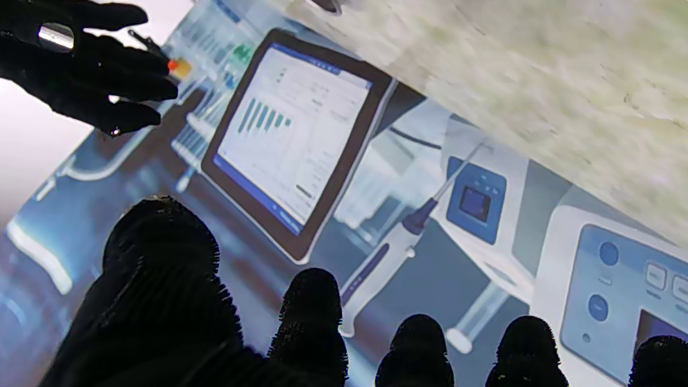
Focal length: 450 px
For this image, determine the depth of point (305,114).
That's 88.3cm.
What's the front-to-back distance from point (469,112) to point (118,176), relative to the camera?
That's about 47.9cm.
For this photo, is point (172,107) or point (425,280) closer to the camera?
Point (425,280) is the nearer one.
depth of point (263,258)
The camera is 80.2cm from point (263,258).
Kindly provide the distance between point (73,157) and point (263,258).
Around 62.2cm, point to point.
